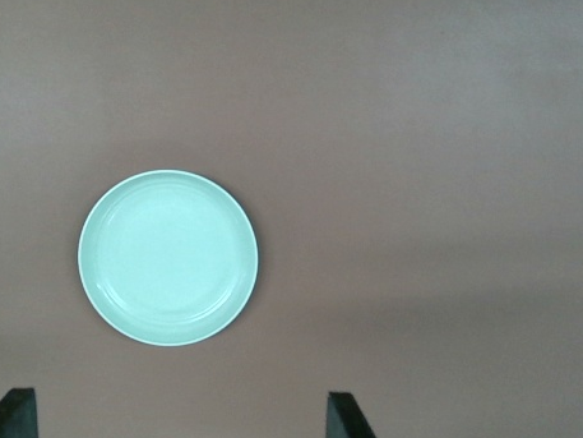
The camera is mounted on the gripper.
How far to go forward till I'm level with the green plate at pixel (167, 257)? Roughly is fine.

around 16 inches

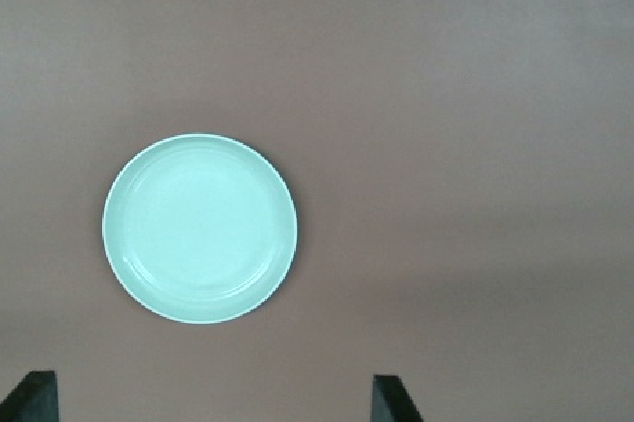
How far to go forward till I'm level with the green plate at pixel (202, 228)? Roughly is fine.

around 16 inches

